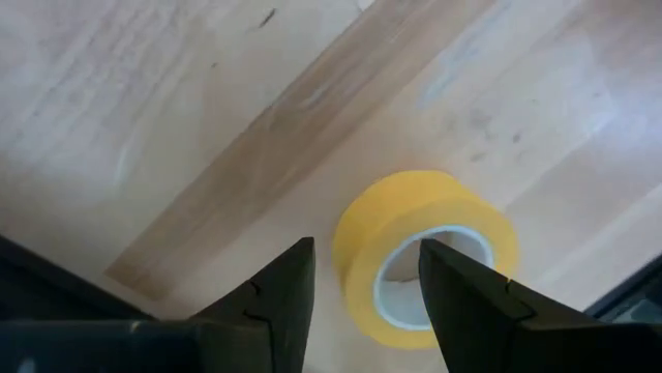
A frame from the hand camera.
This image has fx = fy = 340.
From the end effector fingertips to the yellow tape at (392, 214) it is 0.6 inches.
